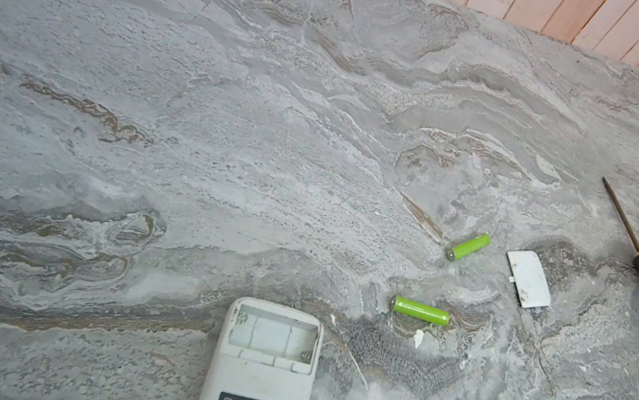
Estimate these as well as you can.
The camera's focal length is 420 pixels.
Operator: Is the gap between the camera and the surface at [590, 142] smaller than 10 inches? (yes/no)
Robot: No
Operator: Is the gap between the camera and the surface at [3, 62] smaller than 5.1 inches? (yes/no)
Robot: No
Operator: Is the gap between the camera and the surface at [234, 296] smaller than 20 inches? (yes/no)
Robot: Yes
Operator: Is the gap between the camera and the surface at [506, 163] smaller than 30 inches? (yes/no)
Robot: Yes
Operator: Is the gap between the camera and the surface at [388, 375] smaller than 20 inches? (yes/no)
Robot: Yes
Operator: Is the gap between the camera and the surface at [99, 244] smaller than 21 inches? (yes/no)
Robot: Yes
